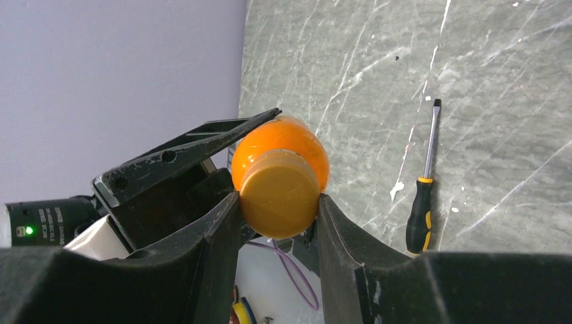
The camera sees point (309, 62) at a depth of 543 mm.
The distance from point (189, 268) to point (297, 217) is 76 mm.
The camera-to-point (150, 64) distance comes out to 649 mm.
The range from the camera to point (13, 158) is 565 mm.
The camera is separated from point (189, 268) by 65 mm.
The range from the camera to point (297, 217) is 136 mm.
